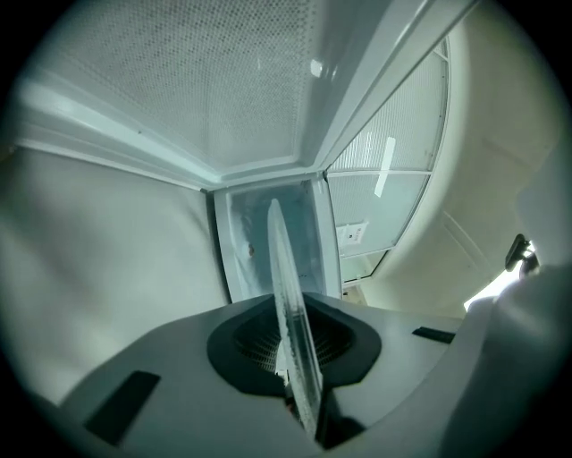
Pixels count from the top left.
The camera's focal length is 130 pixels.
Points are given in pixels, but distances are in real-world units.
Input: What's the length of the vector from the spot at (400, 167) to the spot at (397, 199)?
Output: about 352 mm
Input: is the spot at (389, 278) more distant from the lens than the spot at (397, 199)
Reply YES or NO.
Output: YES
Input: Depth reading at the spot at (384, 199)?
Output: about 1111 mm
Input: Camera-to-spot at (355, 154) range?
Output: about 830 mm
Input: How far into the scene is the spot at (393, 188), counting from the camera?
Output: about 1032 mm
